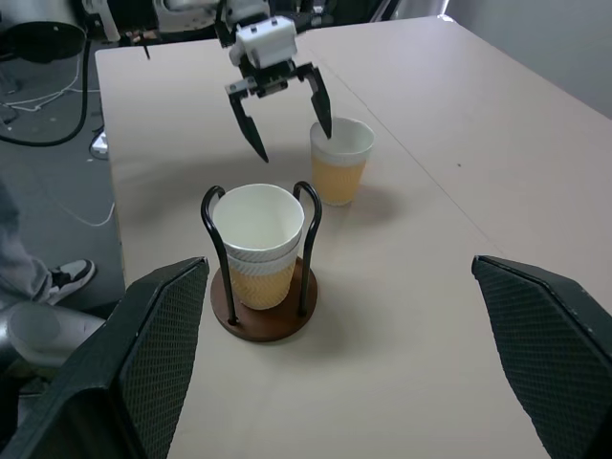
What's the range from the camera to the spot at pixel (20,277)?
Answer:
Looks like 1.023 m.
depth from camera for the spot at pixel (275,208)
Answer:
Looks like 0.307 m.
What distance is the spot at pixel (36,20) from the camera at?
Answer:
Roughly 0.325 m from the viewpoint.
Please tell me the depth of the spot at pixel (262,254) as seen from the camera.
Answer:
It's 0.273 m away.
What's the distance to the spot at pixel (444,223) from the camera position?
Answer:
Somewhere near 0.456 m.
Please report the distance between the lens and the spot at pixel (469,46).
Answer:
0.820 m, roughly.
